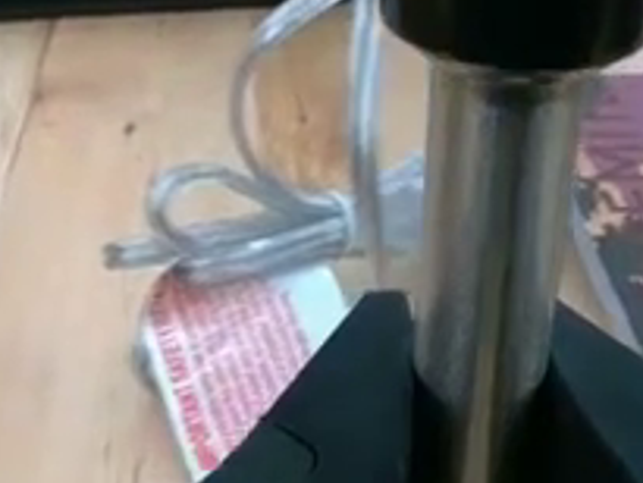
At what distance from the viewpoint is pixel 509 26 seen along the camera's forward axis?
0.219 ft

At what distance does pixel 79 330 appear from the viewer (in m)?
0.289

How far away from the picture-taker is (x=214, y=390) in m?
0.255

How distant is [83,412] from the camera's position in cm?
26.3

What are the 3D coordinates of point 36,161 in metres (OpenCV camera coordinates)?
(-0.100, -0.029, 0.362)

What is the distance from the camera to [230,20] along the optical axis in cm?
45.7

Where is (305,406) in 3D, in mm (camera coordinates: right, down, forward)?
(-1, 12, 77)

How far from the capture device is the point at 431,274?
0.080 meters

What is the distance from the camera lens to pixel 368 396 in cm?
7.8

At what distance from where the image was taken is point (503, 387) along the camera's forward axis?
3.19 inches

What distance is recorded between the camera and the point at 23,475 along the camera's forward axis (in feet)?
0.812

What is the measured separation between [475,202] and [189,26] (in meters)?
0.395

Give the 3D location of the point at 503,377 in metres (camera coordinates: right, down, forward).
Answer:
(0.015, 0.011, 0.081)
